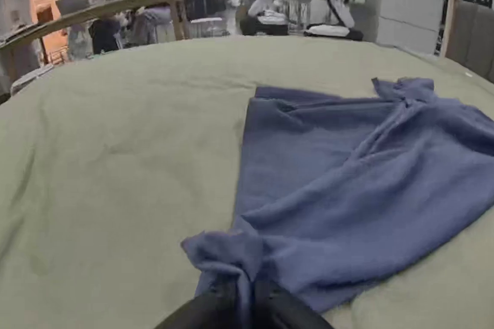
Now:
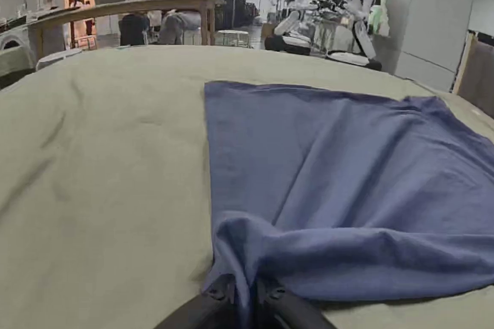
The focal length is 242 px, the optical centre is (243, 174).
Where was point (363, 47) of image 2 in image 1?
[341, 16]
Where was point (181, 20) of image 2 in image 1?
[151, 17]
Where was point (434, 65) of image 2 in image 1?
[416, 27]
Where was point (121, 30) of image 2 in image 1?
[92, 36]
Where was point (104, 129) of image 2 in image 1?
[74, 166]
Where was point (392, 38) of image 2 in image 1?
[370, 4]
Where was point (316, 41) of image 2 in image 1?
[292, 16]
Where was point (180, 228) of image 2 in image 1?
[171, 294]
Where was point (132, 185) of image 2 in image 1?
[110, 242]
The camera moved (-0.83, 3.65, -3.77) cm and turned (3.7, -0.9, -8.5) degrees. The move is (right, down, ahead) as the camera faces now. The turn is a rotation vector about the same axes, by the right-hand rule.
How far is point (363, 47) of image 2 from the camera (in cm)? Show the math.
Match in image 1: (341, 16)
Lens distortion: too large to triangulate
Estimated depth ≈ 249.9 cm
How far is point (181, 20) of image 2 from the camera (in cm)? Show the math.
Match in image 1: (151, 17)
Lens distortion: too large to triangulate
Estimated depth ≈ 201.8 cm
